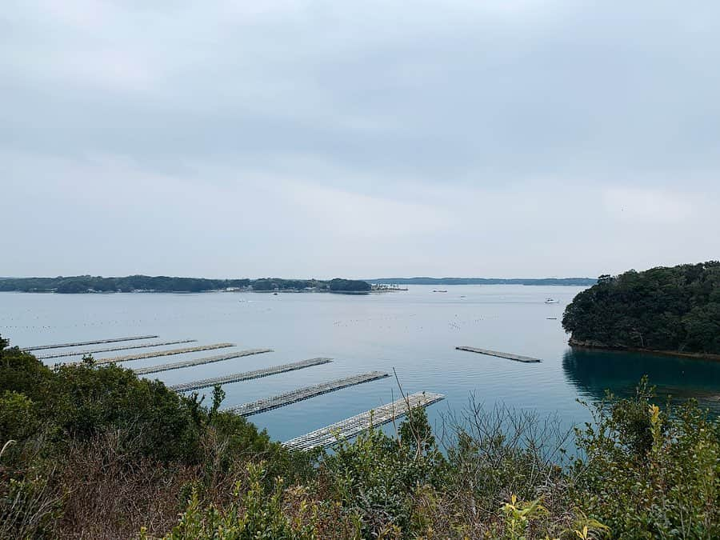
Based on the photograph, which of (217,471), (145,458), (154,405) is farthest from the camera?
(154,405)

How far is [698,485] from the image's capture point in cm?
342

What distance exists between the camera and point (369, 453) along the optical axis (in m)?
6.31

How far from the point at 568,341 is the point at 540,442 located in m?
52.7

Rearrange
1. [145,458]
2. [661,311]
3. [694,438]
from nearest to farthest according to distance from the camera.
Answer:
[694,438]
[145,458]
[661,311]

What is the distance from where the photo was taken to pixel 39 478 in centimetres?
620

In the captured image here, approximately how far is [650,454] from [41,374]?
735 inches

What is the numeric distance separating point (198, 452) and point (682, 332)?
57900mm

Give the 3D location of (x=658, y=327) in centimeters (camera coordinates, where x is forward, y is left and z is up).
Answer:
(5453, -3599, -694)

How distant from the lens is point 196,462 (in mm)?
13133

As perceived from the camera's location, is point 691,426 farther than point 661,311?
No

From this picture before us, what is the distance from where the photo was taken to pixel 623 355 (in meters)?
54.4

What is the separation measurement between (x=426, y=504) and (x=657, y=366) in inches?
2073

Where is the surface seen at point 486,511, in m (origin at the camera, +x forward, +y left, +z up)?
(5.54, -1.55, -2.96)

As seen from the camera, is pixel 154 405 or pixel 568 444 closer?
pixel 154 405

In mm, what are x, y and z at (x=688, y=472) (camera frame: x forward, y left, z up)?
(4152, -3012, -1856)

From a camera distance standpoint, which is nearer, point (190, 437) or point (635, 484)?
point (635, 484)

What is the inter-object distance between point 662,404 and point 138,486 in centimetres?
3401

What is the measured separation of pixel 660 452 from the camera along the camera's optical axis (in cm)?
443

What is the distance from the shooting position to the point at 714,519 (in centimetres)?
319

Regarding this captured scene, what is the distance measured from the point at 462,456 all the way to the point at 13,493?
23.6ft

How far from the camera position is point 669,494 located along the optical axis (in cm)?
381

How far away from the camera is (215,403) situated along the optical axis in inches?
569
